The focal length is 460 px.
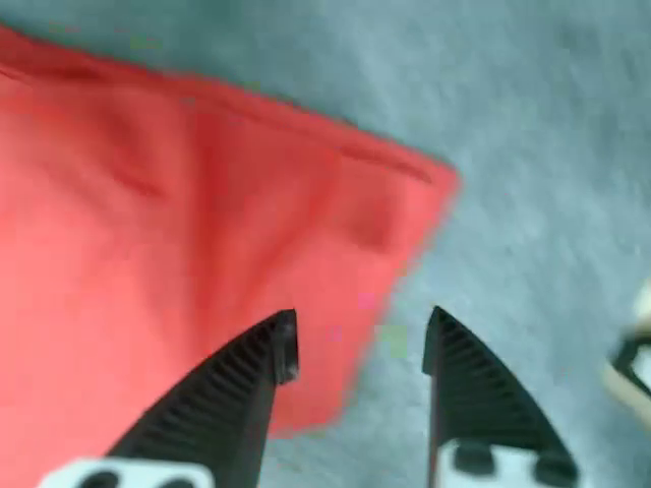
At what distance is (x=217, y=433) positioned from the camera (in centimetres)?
8.6

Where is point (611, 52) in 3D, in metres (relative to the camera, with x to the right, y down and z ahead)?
(0.090, -0.060, 0.143)

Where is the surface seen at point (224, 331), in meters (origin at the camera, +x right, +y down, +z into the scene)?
(-0.039, 0.034, 0.179)

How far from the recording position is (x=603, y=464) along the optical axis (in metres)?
0.197

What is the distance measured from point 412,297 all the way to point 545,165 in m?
0.064

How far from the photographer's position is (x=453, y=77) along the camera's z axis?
147 mm

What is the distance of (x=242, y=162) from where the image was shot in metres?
0.157

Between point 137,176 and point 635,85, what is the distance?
16.5 centimetres

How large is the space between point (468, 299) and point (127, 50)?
0.476 ft

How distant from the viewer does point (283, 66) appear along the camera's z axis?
0.148 m

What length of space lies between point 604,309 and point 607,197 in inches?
1.69

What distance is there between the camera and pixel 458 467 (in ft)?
0.240

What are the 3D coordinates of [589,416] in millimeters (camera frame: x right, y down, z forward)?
(108, 70, 188)

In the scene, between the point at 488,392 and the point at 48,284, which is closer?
the point at 488,392

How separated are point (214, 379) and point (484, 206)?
0.355 ft

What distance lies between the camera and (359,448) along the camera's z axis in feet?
0.643

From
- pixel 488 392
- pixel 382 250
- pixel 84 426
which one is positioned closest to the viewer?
pixel 488 392

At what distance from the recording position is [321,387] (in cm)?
18.6

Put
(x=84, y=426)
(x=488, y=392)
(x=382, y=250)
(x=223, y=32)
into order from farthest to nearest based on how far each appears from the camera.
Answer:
1. (x=84, y=426)
2. (x=382, y=250)
3. (x=223, y=32)
4. (x=488, y=392)

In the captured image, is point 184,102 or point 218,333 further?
point 218,333

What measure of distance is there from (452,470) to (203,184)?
12.1cm

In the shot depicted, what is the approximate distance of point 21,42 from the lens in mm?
147

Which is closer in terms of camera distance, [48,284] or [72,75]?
[72,75]
